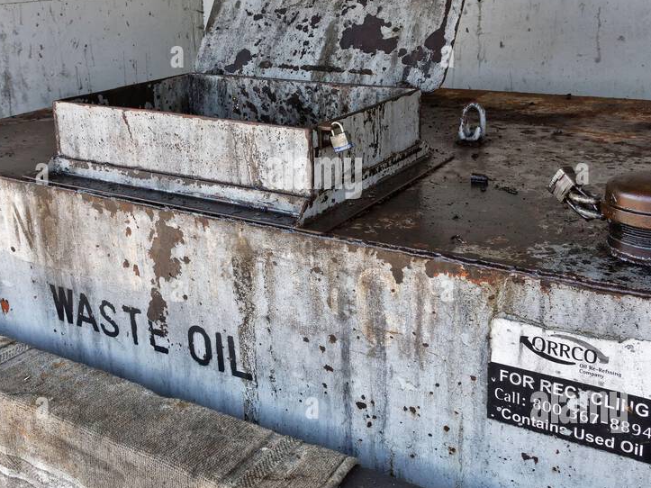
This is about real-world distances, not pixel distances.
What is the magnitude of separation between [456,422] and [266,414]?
47cm

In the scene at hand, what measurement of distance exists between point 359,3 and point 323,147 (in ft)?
2.96

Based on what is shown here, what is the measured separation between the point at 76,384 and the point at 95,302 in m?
0.25

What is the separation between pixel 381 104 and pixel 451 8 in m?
0.59

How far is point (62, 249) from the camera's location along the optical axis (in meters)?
1.96

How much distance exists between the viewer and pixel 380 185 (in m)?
1.83

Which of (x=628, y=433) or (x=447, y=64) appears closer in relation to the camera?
(x=628, y=433)

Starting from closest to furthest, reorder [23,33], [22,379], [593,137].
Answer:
[22,379], [593,137], [23,33]

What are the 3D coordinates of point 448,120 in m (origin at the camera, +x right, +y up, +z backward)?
(0.42, 0.42, -2.53)

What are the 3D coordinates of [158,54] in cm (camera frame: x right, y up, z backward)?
(-92, 104, -406)

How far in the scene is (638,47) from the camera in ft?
10.7

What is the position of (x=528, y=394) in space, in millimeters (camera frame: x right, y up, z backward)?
(367, -273, -1379)

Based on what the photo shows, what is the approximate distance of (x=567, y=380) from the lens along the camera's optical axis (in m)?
1.33

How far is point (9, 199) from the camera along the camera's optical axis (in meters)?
2.01

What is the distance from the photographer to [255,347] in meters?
1.70

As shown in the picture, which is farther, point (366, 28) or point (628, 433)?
point (366, 28)

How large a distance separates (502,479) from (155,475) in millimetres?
686

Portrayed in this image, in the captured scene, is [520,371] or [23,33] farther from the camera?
[23,33]

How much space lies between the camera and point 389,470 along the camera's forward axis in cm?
160

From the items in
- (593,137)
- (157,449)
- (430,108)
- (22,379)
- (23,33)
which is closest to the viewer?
(157,449)

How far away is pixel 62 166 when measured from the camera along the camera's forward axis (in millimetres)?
2017

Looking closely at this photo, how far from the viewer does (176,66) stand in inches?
163

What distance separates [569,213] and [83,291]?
1.23 m
